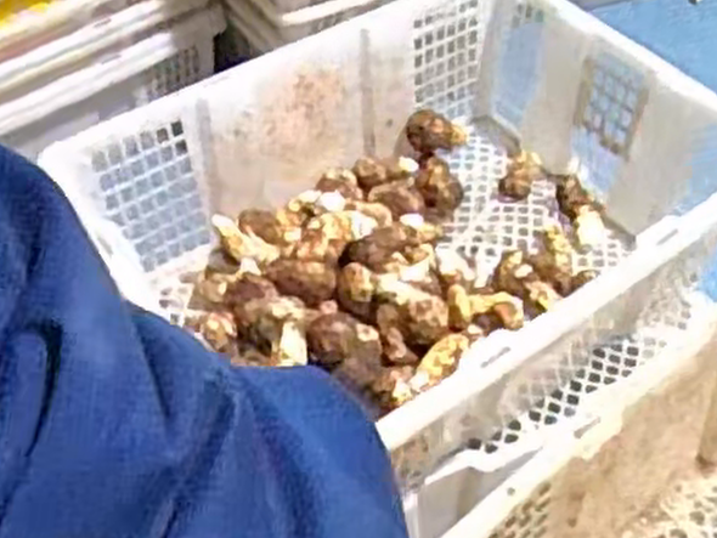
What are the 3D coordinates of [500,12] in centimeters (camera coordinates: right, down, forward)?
(14.1, -25.5, 91.7)

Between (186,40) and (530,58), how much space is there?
0.422m

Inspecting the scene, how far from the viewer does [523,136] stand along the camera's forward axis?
0.947 meters

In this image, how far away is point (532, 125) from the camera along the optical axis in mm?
941

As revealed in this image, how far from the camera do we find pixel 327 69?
2.724 ft

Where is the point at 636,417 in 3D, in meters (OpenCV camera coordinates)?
(0.170, 0.090, 0.581)

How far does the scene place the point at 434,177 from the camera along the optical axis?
85.7 centimetres

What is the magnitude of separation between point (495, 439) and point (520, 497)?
0.198 meters

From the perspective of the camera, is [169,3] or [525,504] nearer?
[525,504]

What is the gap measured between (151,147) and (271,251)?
0.129m

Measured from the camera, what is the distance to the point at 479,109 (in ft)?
3.186

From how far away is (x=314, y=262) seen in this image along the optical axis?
0.753 metres

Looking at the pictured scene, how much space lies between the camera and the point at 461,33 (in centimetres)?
90.6

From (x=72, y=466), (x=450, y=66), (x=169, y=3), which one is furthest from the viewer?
(x=169, y=3)

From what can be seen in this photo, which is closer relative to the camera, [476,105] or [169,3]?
[476,105]

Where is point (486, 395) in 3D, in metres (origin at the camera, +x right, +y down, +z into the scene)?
(0.099, 0.095, 0.734)

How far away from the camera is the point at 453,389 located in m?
0.568

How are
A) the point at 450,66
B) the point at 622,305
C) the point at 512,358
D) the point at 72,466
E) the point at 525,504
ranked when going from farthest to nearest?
the point at 450,66
the point at 622,305
the point at 512,358
the point at 525,504
the point at 72,466

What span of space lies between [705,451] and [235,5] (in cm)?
73.4

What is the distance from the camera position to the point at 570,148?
90.6 centimetres

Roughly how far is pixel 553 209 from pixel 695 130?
156mm

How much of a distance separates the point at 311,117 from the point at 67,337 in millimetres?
612

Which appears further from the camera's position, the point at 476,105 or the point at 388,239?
the point at 476,105
